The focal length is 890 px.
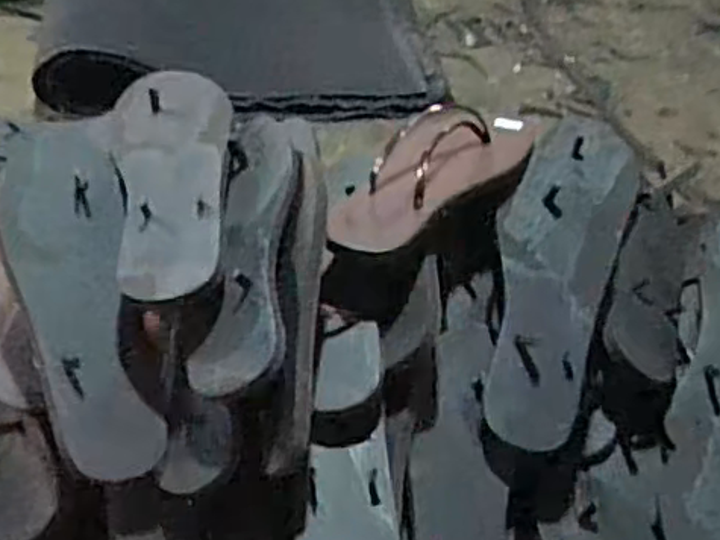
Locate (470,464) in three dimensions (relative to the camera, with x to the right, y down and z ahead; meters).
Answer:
(0.085, 0.150, 0.683)

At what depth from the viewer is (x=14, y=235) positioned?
1.994ft

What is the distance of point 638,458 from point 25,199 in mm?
528

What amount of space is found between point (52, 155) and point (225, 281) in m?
0.167

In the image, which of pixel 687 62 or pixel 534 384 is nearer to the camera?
pixel 534 384

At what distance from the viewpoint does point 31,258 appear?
0.603 metres

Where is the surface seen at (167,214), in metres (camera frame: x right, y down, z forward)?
(-0.135, -0.039, 0.623)

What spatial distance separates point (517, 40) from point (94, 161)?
3.076ft

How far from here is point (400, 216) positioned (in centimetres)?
68.5

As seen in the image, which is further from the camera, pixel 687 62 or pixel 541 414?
pixel 687 62

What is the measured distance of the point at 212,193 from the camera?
0.632 metres

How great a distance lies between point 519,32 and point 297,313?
3.278ft

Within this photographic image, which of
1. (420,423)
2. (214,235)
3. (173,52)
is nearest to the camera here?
(214,235)

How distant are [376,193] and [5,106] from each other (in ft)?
2.219

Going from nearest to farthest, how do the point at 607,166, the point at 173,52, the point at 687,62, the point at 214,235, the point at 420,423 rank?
the point at 214,235, the point at 420,423, the point at 607,166, the point at 173,52, the point at 687,62

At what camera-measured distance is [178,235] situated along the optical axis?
61.0 cm

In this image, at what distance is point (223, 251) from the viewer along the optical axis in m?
0.633

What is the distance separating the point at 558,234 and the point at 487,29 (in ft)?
2.613

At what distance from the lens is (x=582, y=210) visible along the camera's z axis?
754 millimetres

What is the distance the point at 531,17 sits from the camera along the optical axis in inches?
60.23

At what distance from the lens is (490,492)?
2.231 ft

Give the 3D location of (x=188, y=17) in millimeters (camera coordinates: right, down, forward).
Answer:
(-245, -361, 1268)

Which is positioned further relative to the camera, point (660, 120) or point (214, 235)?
point (660, 120)
